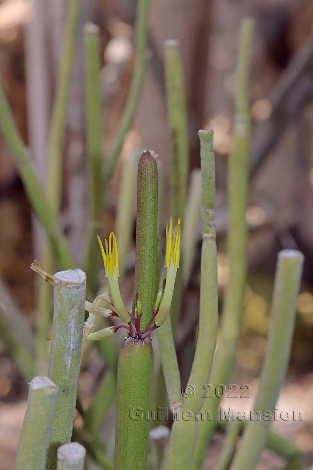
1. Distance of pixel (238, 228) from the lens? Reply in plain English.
The camera is separated from pixel (238, 228) by 322mm.
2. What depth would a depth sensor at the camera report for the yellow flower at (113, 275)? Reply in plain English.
The estimated depth of the yellow flower at (113, 275) from the camera is 207mm.
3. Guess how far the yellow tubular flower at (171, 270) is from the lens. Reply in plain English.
In this image, the depth of the yellow tubular flower at (171, 270) is roughly 208mm.
